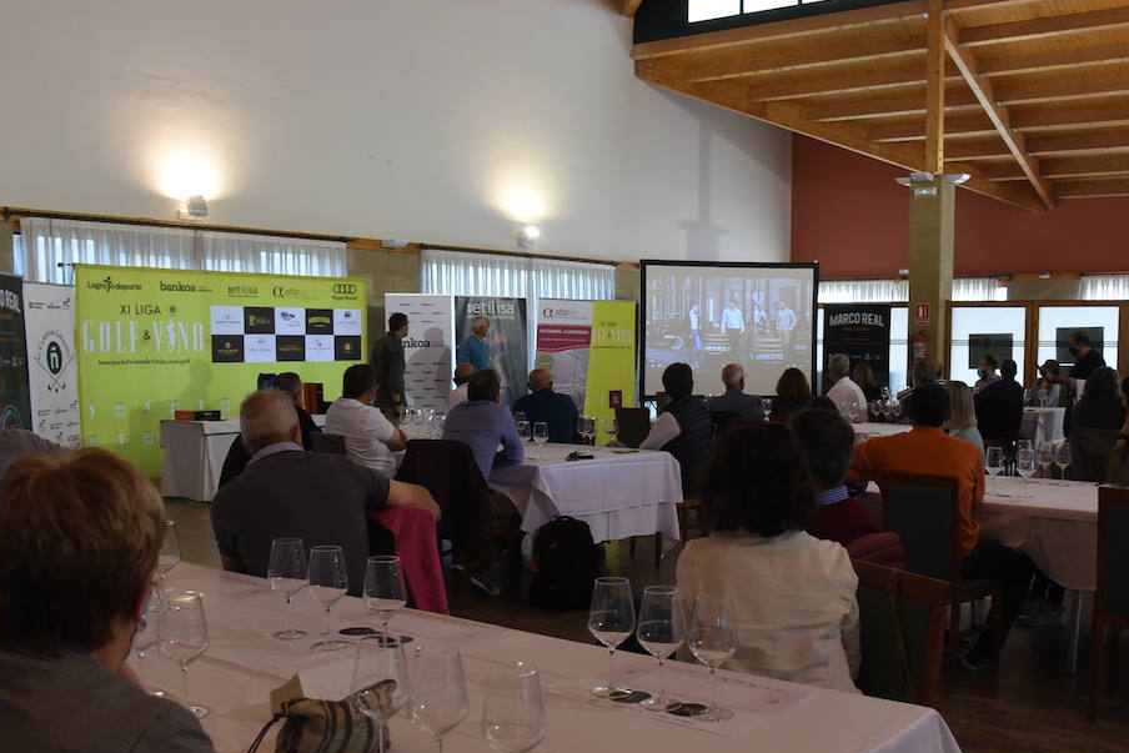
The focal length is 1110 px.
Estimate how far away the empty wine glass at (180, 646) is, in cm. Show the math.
Endpoints: (195, 590), (195, 715)
True span ~ 21.4 cm
Span in the image = 715 - 590 = 125 px
Distance from the camera = focal length * true span / span in the image = 1110 * 21.4 / 125 = 190.0 cm
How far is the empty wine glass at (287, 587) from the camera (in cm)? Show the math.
Endpoints: (286, 538), (288, 641)
True span ~ 22.9 cm
Span in the image = sqrt((288 - 286)**2 + (641 - 538)**2) = 103 px
Distance from the camera = focal length * true span / span in the image = 1110 * 22.9 / 103 = 246.8 cm
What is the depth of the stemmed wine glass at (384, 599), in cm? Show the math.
Endpoints: (384, 555), (384, 634)
True span ~ 15.6 cm
Span in the image = 634 - 555 = 79 px
Distance from the camera = focal length * true span / span in the image = 1110 * 15.6 / 79 = 219.2 cm
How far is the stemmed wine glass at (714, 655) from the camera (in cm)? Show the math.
Endpoints: (691, 597), (716, 713)
True span ~ 20.7 cm
Span in the image = sqrt((716 - 691)**2 + (713 - 597)**2) = 119 px
Distance from the camera = focal length * true span / span in the image = 1110 * 20.7 / 119 = 193.1 cm
